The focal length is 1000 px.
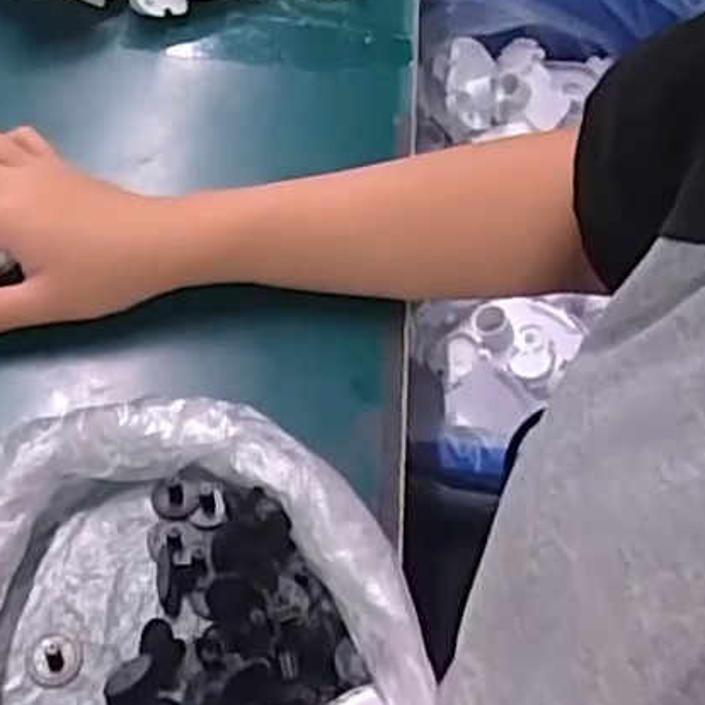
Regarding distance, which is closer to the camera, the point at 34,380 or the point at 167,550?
the point at 167,550

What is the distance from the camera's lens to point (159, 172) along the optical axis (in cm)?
51.7

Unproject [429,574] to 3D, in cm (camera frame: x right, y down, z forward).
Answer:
(4.4, 13.1, 62.9)

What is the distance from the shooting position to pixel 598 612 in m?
0.30

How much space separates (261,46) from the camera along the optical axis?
0.57 meters

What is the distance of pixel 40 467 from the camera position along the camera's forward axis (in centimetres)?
38.3

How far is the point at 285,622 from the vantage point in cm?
38.3

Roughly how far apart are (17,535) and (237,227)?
165 millimetres

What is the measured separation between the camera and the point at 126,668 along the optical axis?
376 mm

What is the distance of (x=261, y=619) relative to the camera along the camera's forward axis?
0.39m

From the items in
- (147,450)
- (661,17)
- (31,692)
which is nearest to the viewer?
(31,692)

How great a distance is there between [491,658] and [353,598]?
0.06 meters

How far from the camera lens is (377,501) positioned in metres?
0.43

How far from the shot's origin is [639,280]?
12.37 inches

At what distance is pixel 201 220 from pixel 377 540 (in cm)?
16.0

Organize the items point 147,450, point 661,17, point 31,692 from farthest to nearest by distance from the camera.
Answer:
point 661,17 > point 147,450 > point 31,692

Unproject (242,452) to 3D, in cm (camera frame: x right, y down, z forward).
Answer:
(-4.6, 4.0, 41.1)

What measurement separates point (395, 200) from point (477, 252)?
0.04 metres

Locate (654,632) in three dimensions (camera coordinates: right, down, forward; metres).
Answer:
(0.081, 0.074, 0.292)

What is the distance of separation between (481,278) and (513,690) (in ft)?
0.63

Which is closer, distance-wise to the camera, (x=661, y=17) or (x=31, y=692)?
(x=31, y=692)

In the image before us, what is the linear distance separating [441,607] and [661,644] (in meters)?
0.34
